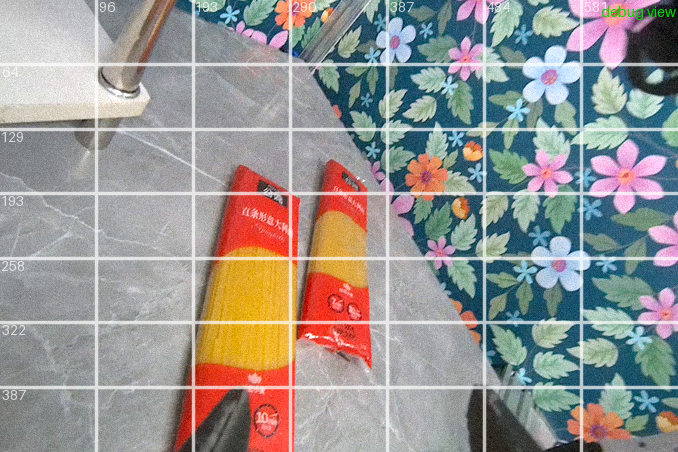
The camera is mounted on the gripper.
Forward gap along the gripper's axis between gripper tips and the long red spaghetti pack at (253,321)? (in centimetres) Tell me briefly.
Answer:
17.1 cm more.
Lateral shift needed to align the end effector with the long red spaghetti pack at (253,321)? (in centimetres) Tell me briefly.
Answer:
9.1 cm left, more or less.
